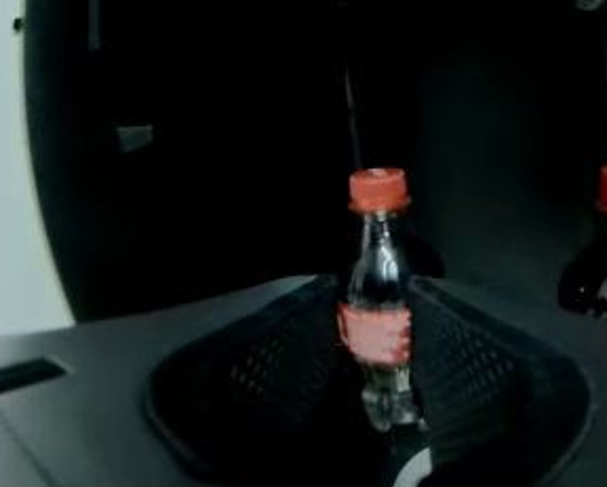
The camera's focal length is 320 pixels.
Query: Estimate depth: the red-capped drink bottle @ column 374, row 266. (Unit: metres) Return JSON.
Result: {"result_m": 0.161}
Query: What is the distance between the camera and point column 325, row 300? (Unit: metres) Return JSON.
Result: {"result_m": 0.110}
Query: Is point column 180, row 344 more remote from the camera than point column 473, row 188? Return JSON.
Result: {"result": false}
Query: How far away does point column 538, row 325 sit from the point where this was shot? (Unit: metres) Return JSON.
Result: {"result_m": 0.066}
Query: Say how far the red-capped drink bottle @ column 374, row 266 is from point column 325, row 300. (Unit: metres) Return JSON.
Result: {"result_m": 0.059}
Query: Is point column 479, row 76 in front of point column 315, row 361, as seen from the camera? Return JSON.
Result: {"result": false}
